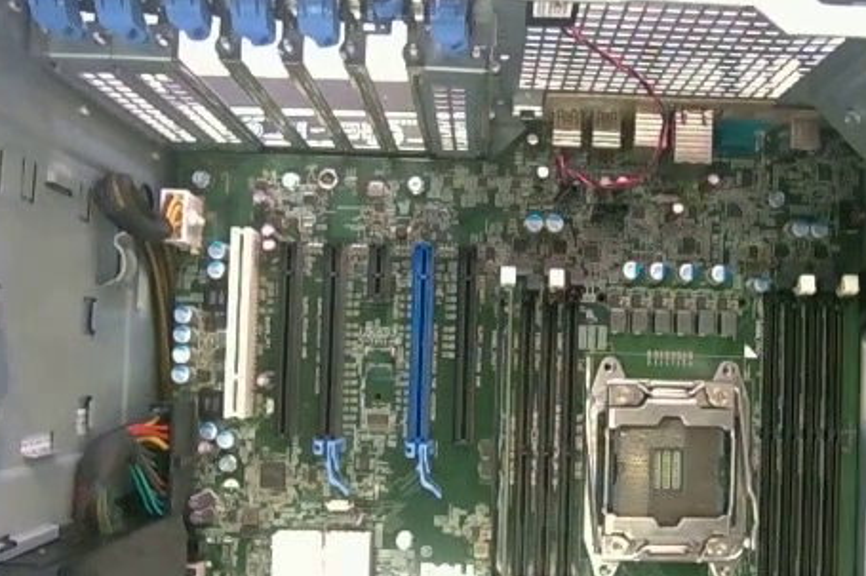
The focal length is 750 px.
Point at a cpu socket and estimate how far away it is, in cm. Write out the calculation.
Position in the image: (670, 447)
Edge pixels: (670, 560), (673, 380)
Size in pixels = √((673 - 670)² + (560 - 380)²) = 180 px
Real size ≈ 8.4 cm
Distance from the camera = focal length · real size / size in pixels = 750 · 8.4 / 180 = 35.0 cm
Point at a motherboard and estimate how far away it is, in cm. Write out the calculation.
Position in the image: (526, 388)
Edge pixels: (200, 431), (854, 412)
Size in pixels = √((854 - 200)² + (431 - 412)²) = 654 px
Real size ≈ 30.6 cm
Distance from the camera = focal length · real size / size in pixels = 750 · 30.6 / 654 = 35.1 cm
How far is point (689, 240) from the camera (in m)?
0.36
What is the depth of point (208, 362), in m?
0.35
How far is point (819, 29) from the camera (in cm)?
22.2
